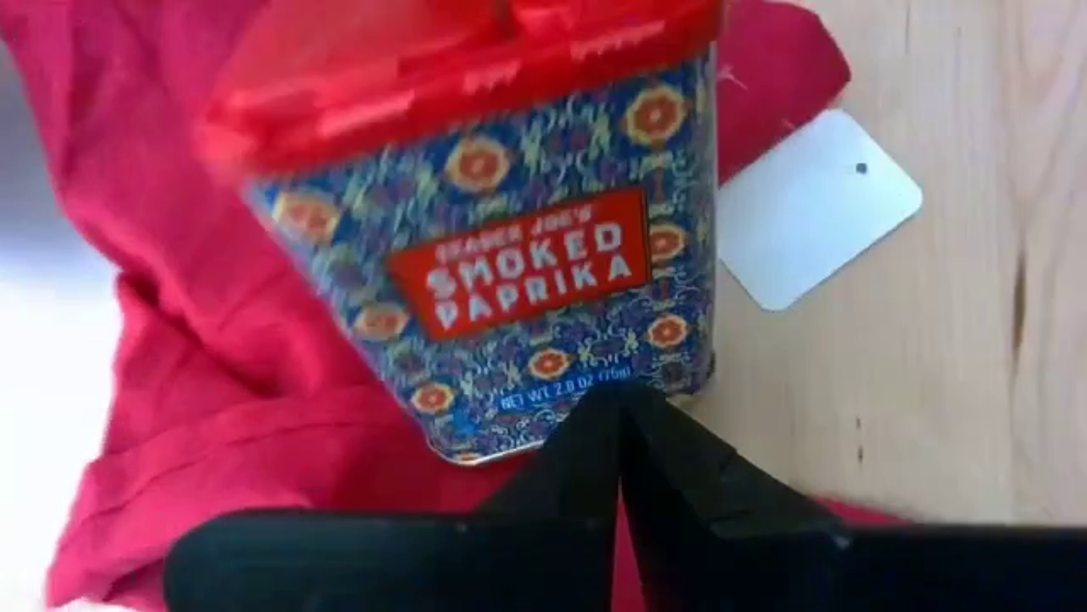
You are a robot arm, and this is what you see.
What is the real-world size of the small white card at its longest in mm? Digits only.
51
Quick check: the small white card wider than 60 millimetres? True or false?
False
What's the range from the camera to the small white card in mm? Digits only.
145
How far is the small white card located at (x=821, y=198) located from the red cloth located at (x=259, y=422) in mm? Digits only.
148
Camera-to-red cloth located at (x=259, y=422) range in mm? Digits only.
119
